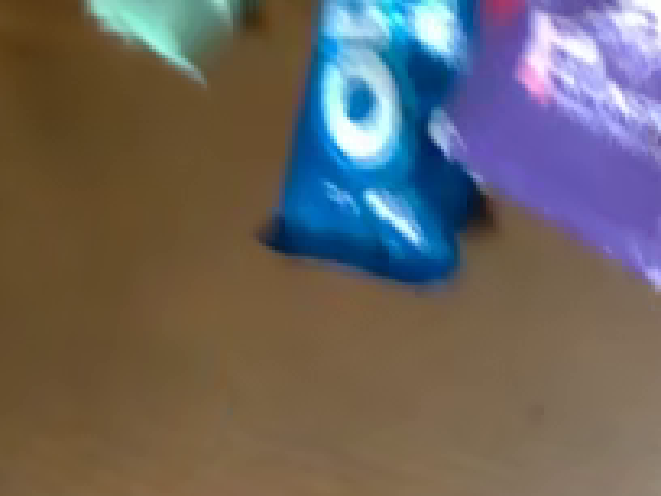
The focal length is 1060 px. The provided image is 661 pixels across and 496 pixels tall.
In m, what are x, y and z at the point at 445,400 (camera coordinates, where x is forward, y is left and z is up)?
(0.309, -0.034, -0.044)

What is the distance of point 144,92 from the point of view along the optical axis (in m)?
0.39

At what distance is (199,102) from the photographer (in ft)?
1.20

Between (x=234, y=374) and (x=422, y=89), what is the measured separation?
139mm

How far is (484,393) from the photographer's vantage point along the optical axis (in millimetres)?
298

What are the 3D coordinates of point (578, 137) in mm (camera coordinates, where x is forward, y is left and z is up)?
(210, -51, 22)

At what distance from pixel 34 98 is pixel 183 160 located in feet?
0.31

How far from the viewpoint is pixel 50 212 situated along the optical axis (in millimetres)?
433

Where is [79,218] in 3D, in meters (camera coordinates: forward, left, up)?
(0.420, 0.096, 0.012)

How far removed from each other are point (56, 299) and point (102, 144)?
7.0 centimetres

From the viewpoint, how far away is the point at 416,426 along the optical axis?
0.32 meters

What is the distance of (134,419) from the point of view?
0.41 metres

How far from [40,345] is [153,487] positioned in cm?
8.4

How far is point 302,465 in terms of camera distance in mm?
351

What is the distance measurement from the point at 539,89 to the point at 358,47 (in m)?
0.07

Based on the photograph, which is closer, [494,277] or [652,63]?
[652,63]

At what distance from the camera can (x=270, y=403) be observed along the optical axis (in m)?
0.36

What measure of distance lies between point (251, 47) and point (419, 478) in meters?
0.15

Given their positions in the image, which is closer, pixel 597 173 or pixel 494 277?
pixel 597 173

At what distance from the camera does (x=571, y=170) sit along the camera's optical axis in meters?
0.21
